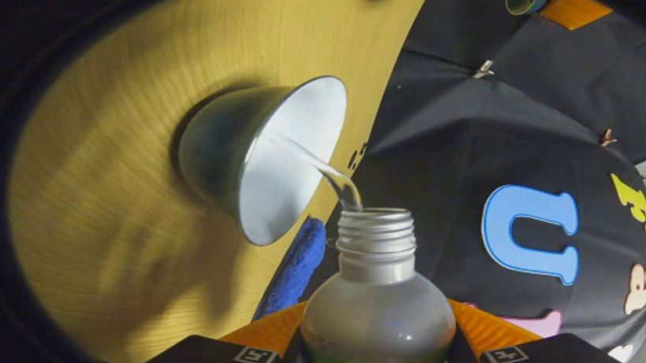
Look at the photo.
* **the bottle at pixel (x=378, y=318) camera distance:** 7 centimeters
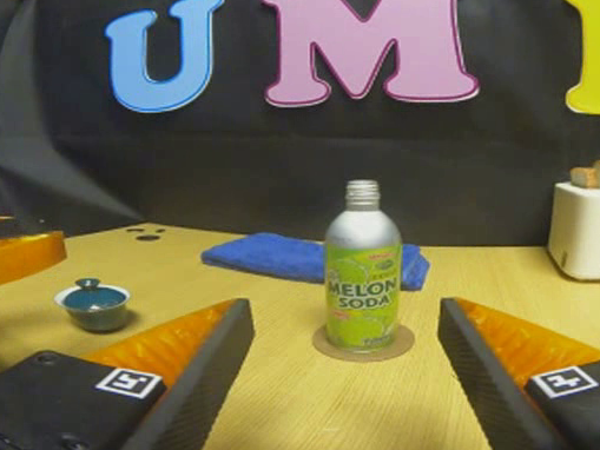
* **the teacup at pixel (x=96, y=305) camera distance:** 35 centimeters
